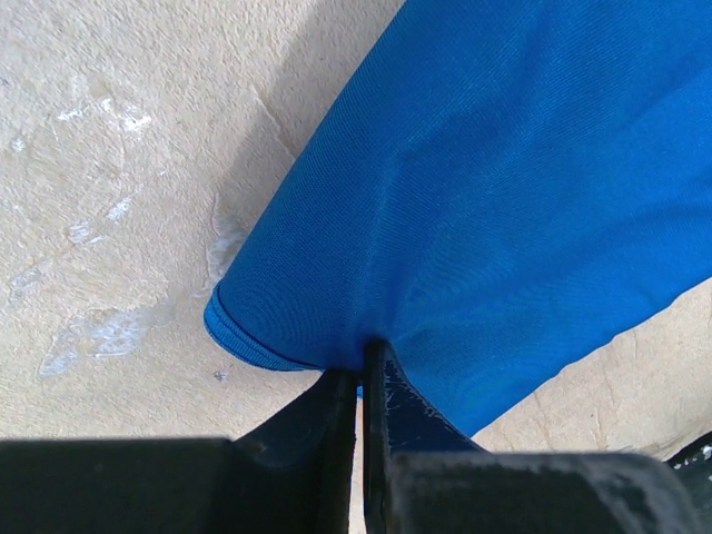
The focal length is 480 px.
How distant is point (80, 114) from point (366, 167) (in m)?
0.059

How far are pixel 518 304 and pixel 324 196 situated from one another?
0.066 metres

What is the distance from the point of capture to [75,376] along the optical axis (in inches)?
5.43

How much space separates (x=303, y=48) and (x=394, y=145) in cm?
2.9

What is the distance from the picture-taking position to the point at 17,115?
9.9 cm

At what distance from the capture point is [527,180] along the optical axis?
0.339 ft

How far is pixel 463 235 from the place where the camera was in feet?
0.355

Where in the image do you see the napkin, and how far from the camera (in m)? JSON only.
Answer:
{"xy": [539, 189], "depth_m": 0.105}

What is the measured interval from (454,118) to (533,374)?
9.6cm

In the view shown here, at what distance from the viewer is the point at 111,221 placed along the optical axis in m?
0.114

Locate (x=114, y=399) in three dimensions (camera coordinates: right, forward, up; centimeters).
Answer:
(-7.1, 14.5, -3.9)

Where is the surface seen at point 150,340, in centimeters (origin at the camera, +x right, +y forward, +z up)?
(-5.6, 13.6, -2.0)

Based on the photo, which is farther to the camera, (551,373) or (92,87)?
(551,373)

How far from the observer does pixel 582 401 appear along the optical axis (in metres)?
0.193

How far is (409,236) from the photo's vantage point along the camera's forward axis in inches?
4.08

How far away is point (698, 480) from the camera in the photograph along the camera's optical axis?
254 millimetres

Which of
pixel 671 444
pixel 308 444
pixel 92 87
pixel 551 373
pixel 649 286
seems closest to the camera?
pixel 308 444

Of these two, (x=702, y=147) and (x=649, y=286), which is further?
(x=649, y=286)
